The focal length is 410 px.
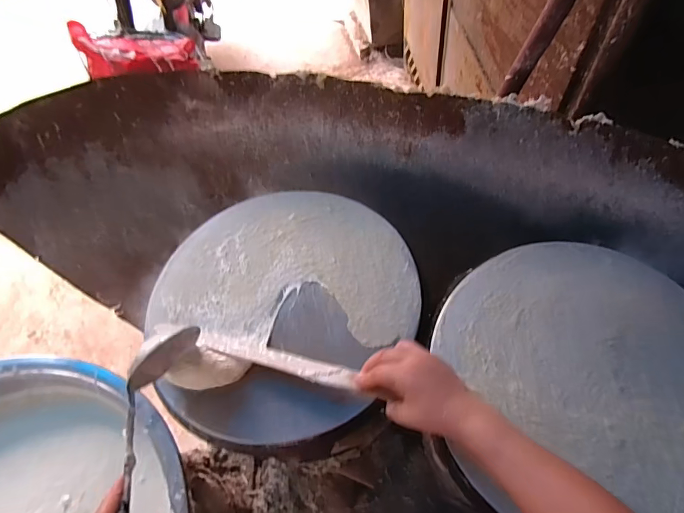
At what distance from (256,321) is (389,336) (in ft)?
0.592

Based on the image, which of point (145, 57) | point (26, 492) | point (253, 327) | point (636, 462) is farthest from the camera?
point (145, 57)

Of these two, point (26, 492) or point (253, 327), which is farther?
point (26, 492)

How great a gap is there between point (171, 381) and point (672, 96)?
1319mm

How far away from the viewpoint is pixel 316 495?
95.6 centimetres

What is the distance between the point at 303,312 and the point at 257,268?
10.1 centimetres

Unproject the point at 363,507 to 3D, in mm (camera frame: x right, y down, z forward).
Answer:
(65, 720, 1191)

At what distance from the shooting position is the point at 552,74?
72.8cm

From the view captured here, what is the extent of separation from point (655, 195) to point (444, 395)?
459mm

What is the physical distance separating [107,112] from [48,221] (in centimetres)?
25.4

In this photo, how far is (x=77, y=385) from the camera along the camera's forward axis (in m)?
0.715

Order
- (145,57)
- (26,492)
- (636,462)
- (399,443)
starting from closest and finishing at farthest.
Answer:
(636,462)
(26,492)
(399,443)
(145,57)

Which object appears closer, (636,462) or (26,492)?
(636,462)

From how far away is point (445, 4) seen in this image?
128.7 cm

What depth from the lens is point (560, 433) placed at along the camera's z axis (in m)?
0.451

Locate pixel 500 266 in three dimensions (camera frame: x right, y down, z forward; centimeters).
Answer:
(22.8, 1.4, 57.3)

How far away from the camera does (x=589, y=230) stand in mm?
684

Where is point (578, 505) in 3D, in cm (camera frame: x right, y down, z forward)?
(19.3, 20.3, 31.8)

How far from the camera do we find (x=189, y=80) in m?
0.711

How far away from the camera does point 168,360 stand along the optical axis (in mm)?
535

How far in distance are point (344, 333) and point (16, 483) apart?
0.568 m

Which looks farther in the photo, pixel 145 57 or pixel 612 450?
pixel 145 57

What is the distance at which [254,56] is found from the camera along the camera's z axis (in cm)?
241.0
